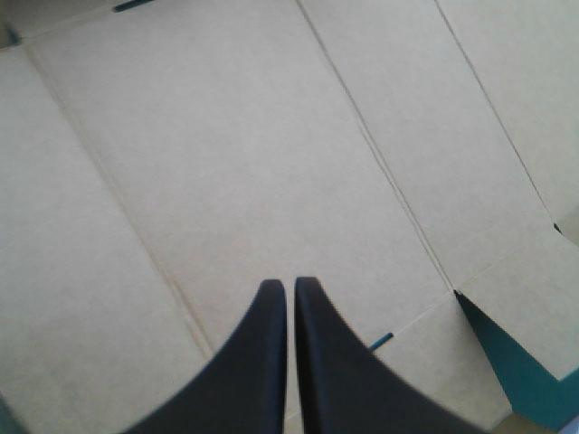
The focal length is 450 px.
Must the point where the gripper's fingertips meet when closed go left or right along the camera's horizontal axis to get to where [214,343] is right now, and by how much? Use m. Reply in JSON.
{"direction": "left", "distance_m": 0.048}

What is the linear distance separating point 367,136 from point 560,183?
0.184 metres

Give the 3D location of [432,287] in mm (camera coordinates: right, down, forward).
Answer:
(113, 71, 344)

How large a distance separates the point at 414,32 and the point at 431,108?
0.062 metres

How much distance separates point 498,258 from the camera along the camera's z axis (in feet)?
1.198

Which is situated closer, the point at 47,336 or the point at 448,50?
the point at 47,336

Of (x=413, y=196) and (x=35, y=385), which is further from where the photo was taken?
(x=413, y=196)

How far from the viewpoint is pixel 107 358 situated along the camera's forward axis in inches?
10.78

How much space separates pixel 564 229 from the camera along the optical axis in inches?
15.21

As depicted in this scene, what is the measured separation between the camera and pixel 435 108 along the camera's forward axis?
36.1cm

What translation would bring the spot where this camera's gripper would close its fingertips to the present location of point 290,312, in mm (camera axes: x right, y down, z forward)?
(2, 50, 188)

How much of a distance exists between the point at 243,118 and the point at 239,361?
0.824ft

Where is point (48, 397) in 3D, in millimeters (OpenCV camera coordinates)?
(-138, 118, 263)

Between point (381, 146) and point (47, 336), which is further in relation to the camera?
point (381, 146)

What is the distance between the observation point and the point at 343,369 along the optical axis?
7.5cm

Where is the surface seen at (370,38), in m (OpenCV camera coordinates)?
(0.066, -0.122, 0.350)

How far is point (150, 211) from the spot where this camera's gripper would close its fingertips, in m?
0.194

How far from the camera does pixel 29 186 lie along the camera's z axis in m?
0.272

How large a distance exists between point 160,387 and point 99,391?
35 millimetres

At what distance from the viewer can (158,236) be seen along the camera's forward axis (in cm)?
29.0

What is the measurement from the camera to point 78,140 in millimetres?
283

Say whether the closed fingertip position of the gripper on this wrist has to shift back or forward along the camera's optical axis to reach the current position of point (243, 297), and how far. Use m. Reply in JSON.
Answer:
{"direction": "forward", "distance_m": 0.182}

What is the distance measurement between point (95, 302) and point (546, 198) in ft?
1.184

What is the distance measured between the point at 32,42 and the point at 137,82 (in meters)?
0.065

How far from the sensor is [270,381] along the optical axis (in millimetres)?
72
